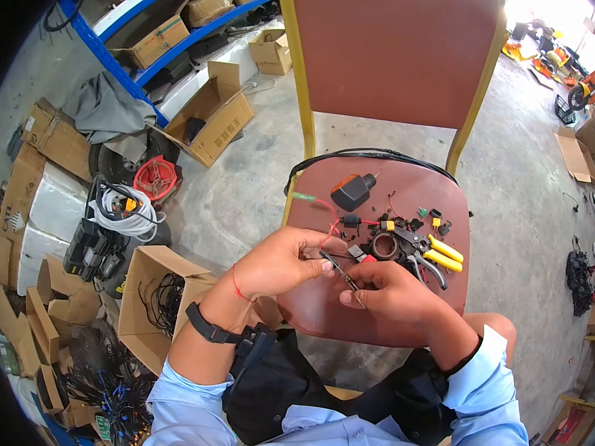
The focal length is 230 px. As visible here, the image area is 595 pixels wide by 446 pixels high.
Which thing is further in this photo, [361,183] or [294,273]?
[361,183]

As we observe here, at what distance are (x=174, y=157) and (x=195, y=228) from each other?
0.456 metres

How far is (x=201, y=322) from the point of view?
9.89 inches

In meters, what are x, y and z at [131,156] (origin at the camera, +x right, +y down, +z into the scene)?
(-0.928, -0.366, 0.982)

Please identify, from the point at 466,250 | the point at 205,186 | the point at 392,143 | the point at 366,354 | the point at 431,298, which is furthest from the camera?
the point at 205,186

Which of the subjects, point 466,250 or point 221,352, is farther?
point 466,250

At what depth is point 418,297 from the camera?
241mm

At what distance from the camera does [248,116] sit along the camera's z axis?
3.673ft

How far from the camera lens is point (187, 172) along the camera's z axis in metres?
1.157

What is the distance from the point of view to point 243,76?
4.057 ft

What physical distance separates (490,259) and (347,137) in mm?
863

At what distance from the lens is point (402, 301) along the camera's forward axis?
0.241 meters

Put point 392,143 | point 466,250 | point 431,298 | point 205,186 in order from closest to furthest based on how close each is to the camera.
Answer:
point 431,298 < point 466,250 < point 392,143 < point 205,186

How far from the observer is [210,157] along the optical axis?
106.4 cm

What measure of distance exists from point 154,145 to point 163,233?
0.531 meters

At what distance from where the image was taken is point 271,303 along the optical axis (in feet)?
1.638

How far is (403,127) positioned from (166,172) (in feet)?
4.122

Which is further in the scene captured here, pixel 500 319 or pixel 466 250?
pixel 466 250

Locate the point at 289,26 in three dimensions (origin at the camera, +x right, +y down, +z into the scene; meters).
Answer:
(-0.025, -0.346, 0.290)

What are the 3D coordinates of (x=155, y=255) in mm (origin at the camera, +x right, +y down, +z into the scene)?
(-526, 113, 715)

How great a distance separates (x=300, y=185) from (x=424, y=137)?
830 mm

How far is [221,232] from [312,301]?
70.6 cm

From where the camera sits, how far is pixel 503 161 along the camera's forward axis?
797 mm
